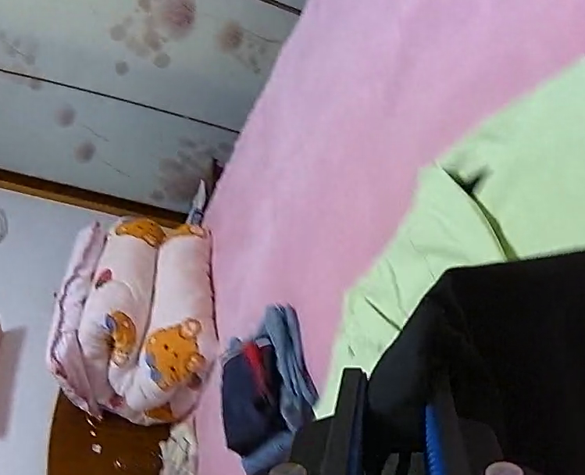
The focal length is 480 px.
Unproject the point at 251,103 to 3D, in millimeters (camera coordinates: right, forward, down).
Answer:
(-222, 2371, -674)

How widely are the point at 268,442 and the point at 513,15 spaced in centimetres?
75.8

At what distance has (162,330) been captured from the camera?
1.448 m

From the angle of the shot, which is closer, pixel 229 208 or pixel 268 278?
pixel 268 278

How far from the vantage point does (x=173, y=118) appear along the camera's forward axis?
238.6cm

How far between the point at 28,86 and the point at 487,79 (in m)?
2.359

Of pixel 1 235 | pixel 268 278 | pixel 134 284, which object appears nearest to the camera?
pixel 268 278

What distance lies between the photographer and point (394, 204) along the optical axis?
0.650 m

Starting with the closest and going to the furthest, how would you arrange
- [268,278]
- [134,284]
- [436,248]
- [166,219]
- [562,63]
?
[562,63] → [436,248] → [268,278] → [134,284] → [166,219]

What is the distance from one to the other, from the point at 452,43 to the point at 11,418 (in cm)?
191.3

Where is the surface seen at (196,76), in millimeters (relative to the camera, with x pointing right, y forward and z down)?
(-496, 2239, -782)

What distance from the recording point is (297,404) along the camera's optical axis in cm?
74.9

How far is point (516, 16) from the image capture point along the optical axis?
47.4 cm

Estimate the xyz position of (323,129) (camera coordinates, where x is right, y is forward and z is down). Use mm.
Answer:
(61, 990, -227)

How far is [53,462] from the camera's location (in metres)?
1.453

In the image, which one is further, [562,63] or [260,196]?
[260,196]

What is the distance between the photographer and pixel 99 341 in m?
1.436

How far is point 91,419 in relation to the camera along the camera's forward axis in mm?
1618

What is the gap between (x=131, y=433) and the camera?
5.354 ft

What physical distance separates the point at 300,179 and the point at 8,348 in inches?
61.87

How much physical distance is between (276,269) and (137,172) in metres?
1.793

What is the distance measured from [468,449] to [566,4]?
49.6cm

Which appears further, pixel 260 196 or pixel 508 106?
pixel 260 196
